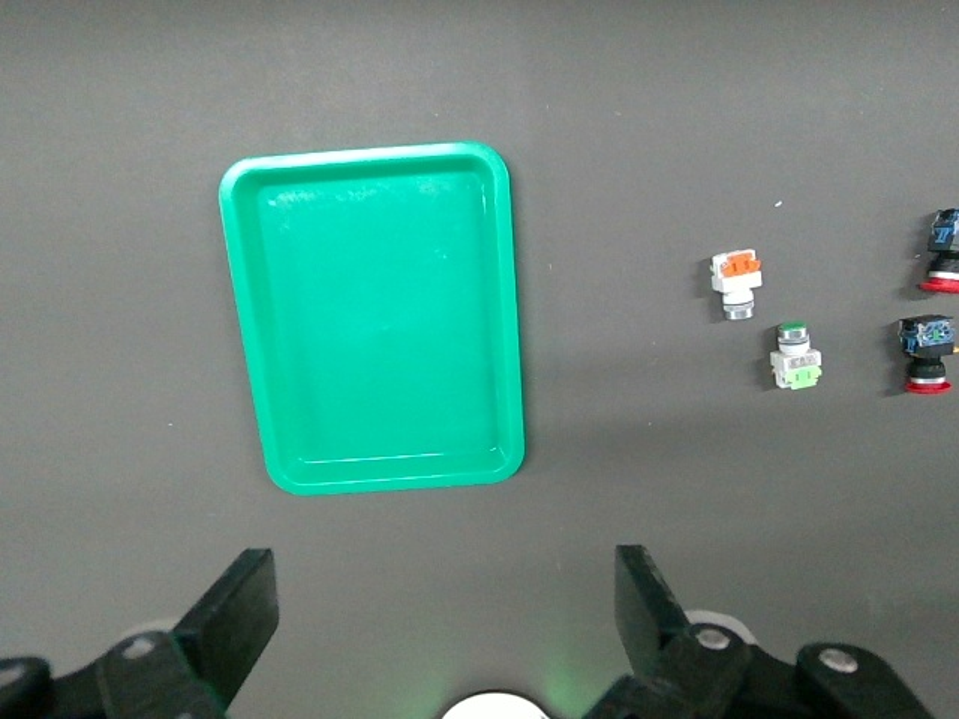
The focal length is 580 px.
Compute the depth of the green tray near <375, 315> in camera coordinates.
approximately 0.578 m
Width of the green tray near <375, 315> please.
approximately 0.265 m
